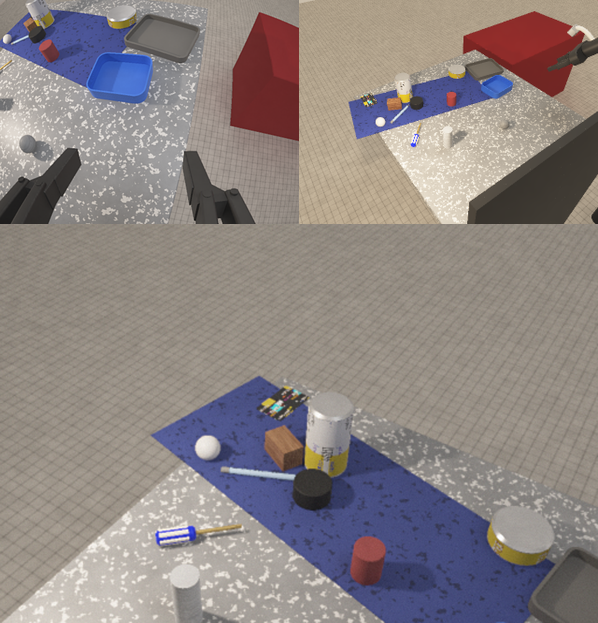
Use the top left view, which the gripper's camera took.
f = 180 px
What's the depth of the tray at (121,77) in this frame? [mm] 383
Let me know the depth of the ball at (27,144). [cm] 29.8
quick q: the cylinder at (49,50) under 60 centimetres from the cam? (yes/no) yes
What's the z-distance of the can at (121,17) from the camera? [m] 0.433
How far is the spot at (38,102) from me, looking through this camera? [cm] 37.9
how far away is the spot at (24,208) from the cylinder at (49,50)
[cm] 43.9
